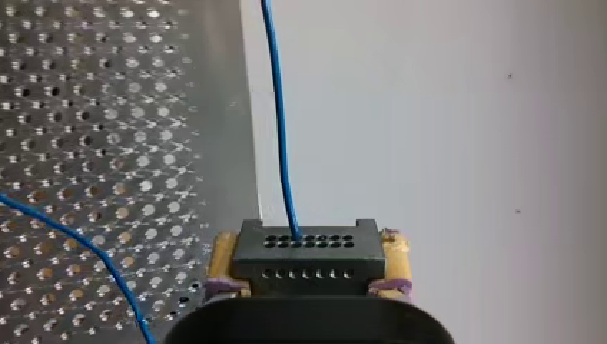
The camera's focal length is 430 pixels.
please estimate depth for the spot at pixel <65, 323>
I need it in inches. 13.4in
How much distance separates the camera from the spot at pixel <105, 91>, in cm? 34.6cm
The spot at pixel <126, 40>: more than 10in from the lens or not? Yes
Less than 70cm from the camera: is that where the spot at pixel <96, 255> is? Yes
